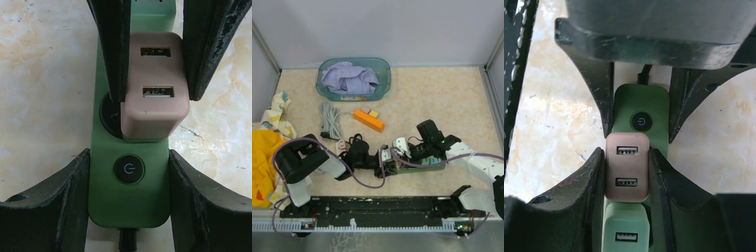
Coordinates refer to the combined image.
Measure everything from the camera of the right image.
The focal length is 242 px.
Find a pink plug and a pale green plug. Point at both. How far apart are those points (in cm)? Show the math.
Pink plug: pixel (626, 166), depth ≈ 13.6 cm
Pale green plug: pixel (626, 229), depth ≈ 13.3 cm
Difference in the image plane ≈ 3.5 cm
Depth difference = 13.6 − 13.3 = 0.3 cm
Straight-line distance = √(difference in the image plane² + depth difference²) = √(3.5² + 0.3²) = 3.5 cm
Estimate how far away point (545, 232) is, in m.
0.04
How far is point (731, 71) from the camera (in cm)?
12.3
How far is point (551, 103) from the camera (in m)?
0.22
